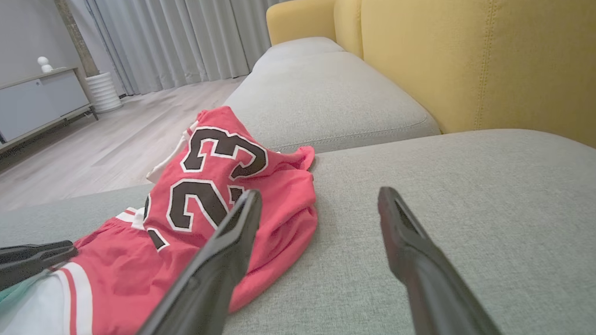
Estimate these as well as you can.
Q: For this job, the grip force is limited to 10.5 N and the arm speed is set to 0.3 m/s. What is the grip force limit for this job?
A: The grip force is limited to 10.5 N.
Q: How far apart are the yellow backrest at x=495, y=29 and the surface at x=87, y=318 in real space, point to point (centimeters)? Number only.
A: 60.1
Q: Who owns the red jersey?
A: Can't tell from the photo.
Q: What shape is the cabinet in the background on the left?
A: The cabinet is a long, low rectangular box.
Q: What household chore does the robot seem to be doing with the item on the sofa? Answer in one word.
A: Laundry
